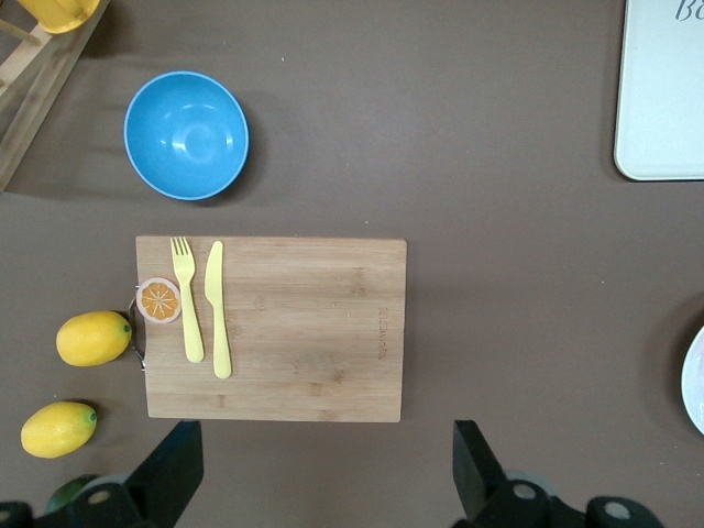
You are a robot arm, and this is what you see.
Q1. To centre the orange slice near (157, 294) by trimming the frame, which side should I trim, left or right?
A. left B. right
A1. B. right

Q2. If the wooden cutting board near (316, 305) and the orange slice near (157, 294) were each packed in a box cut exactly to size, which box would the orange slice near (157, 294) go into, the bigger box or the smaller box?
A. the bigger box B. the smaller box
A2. B. the smaller box

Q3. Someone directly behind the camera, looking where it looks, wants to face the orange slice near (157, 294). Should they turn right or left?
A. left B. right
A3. A. left

